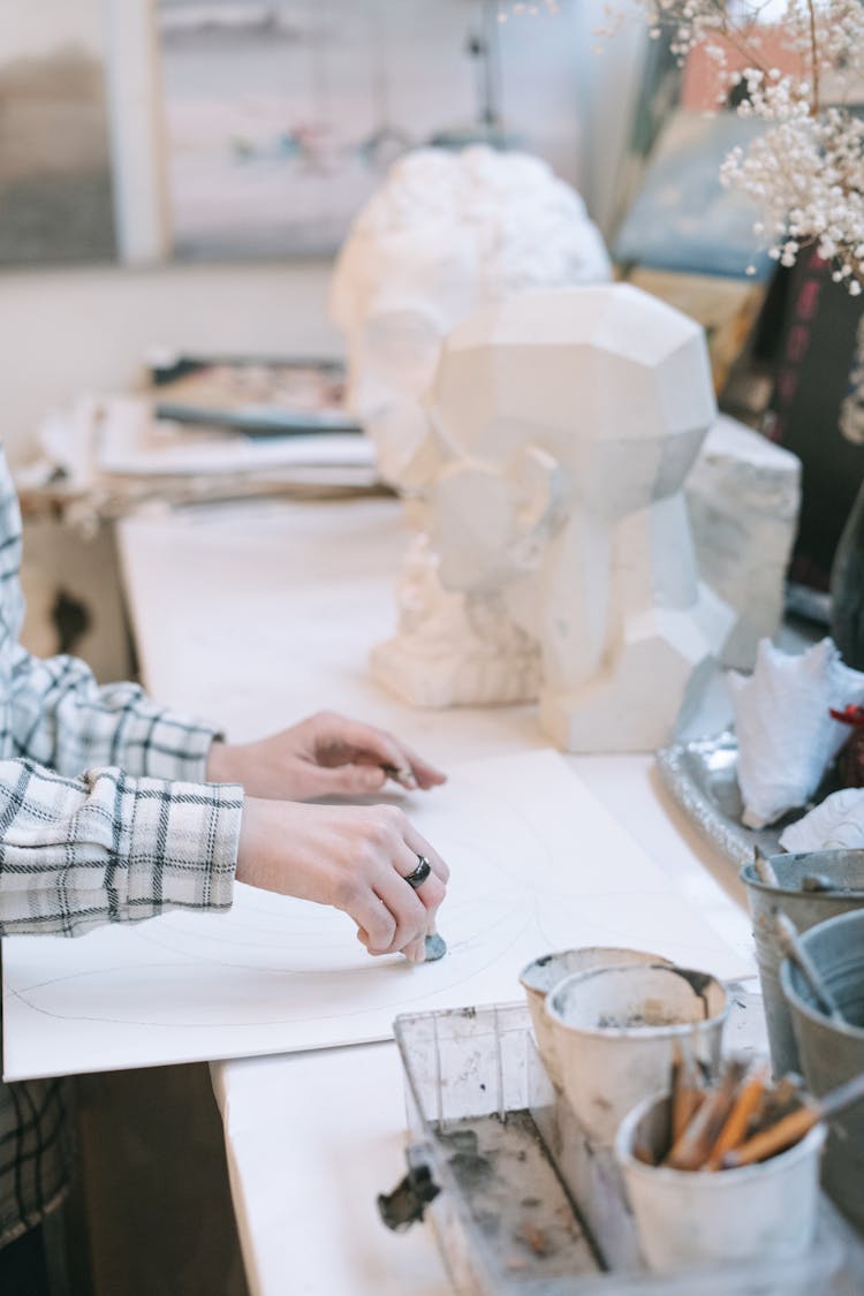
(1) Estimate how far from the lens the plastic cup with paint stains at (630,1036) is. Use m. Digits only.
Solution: 1.13
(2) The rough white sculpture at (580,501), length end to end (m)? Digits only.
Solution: 0.37
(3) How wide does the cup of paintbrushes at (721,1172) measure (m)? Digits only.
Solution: 0.10
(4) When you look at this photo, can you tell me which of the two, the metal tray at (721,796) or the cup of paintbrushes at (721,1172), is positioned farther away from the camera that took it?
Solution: metal tray
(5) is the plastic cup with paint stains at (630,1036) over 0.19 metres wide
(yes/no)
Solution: No
